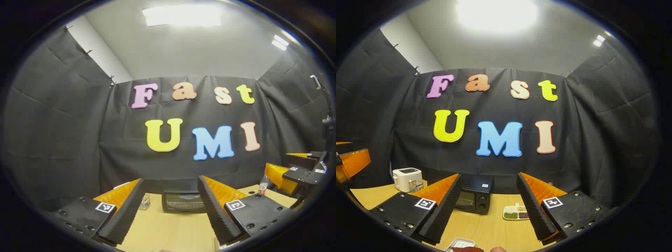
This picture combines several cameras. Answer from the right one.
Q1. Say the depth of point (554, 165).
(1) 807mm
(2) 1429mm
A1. 1

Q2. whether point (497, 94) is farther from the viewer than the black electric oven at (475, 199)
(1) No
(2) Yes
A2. 2

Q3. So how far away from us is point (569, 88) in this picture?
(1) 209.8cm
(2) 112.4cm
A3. 2

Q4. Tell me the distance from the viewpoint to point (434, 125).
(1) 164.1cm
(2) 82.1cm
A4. 2

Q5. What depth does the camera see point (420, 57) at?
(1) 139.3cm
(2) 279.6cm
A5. 1

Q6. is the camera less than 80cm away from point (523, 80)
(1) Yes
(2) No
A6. 2

